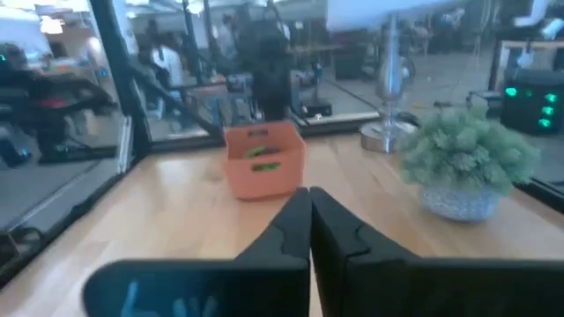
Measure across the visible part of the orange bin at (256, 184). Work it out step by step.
Physical size ≈ 12.5 cm
Opposite edges: (225, 166), (304, 154)
Size in pixels = √((304 − 225)² + (166 − 154)²) = 80 px
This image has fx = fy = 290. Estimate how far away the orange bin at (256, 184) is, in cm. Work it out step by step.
Depth = focal length × physical size / size in pixels = 290 × 12.5 / 80 = 45.3 cm
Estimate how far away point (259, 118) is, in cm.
74.0
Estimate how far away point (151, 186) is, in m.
0.575
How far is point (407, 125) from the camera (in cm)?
65.2
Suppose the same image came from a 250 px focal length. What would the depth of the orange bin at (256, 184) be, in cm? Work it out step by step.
Depth = focal length × physical size / size in pixels = 250 × 12.5 / 80 = 39.1 cm
